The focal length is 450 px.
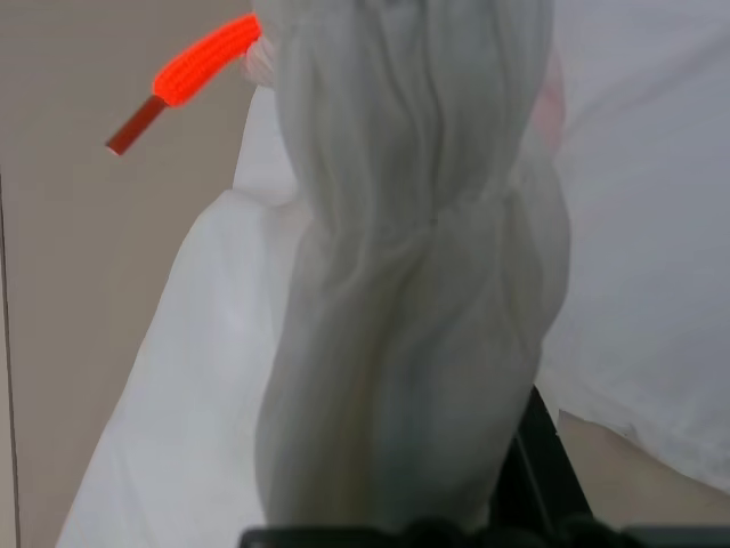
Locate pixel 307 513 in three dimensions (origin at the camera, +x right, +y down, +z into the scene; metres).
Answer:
(-0.008, 0.035, 0.066)

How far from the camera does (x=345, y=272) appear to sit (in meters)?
0.080

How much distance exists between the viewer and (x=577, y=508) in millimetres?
64

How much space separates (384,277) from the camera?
8.1cm

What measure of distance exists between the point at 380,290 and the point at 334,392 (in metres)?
0.019

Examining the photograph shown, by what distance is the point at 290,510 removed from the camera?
6.7 cm

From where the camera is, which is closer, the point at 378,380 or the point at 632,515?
the point at 378,380

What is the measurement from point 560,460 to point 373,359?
0.109ft

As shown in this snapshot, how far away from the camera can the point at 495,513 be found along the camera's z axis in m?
0.072

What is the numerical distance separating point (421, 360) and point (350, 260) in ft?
0.071

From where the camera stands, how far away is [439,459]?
0.232 ft

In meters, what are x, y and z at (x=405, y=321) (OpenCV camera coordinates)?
(0.007, 0.008, 0.078)

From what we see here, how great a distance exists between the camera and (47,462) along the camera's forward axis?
0.584 ft

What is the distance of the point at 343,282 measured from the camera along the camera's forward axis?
7.9 centimetres

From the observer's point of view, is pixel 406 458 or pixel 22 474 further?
pixel 22 474

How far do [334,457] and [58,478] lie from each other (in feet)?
0.539

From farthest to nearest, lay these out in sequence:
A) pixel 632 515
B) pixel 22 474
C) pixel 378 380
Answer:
pixel 22 474 → pixel 632 515 → pixel 378 380

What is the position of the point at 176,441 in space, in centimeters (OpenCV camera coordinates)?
(-5.6, 5.0, 13.6)

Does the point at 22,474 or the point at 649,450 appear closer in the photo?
the point at 649,450

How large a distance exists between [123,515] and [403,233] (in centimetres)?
13.3

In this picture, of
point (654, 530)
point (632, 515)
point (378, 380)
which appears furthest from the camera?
point (632, 515)

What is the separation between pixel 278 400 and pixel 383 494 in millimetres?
23

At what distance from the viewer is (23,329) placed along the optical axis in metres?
0.193
